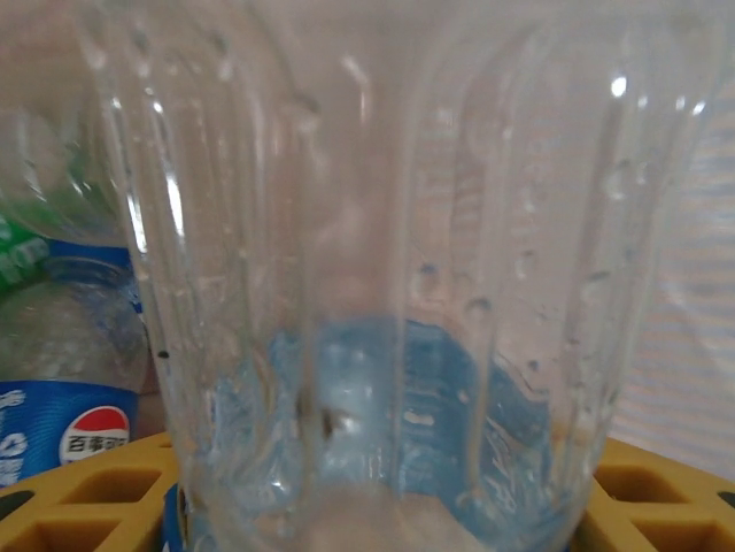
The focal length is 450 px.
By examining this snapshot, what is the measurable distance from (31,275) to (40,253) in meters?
0.011

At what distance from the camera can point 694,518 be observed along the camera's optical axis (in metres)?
0.059

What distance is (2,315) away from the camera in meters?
0.165

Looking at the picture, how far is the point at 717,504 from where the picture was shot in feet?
0.198

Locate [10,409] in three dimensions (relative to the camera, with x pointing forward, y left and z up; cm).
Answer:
(14.4, 11.5, -4.3)

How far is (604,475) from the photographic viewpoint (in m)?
0.071

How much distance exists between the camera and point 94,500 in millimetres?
70

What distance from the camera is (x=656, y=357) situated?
9.26 inches

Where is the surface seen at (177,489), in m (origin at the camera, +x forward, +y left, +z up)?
(0.066, 0.028, -0.032)

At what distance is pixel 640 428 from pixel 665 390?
0.079 feet

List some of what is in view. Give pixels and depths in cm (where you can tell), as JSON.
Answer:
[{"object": "blue-labelled cola bottle", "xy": [63, 391], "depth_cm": 15.4}, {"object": "clear bottle", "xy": [379, 265]}]

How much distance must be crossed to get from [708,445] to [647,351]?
5.1 cm

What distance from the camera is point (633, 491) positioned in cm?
7.2

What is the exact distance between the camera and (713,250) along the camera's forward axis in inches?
8.76
